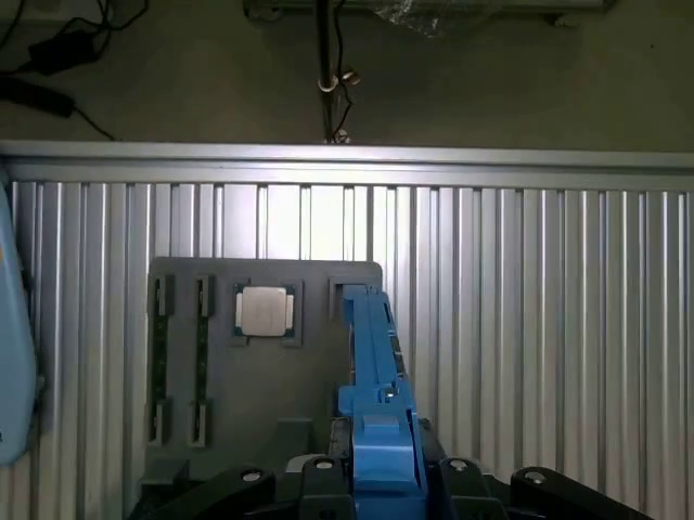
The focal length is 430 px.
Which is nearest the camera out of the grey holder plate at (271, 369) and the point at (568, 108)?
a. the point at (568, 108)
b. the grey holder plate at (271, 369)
b
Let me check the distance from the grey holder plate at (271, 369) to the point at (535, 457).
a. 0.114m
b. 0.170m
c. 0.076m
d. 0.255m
d
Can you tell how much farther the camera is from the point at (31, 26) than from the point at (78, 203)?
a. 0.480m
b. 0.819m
b
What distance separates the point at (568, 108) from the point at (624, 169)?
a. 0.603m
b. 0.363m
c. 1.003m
c
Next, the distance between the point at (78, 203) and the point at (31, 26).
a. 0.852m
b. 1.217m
b
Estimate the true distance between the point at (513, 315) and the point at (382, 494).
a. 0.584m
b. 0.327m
b
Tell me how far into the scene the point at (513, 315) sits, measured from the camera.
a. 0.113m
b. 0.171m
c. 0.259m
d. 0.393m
d
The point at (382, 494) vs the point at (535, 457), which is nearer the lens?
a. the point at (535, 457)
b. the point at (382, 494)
b
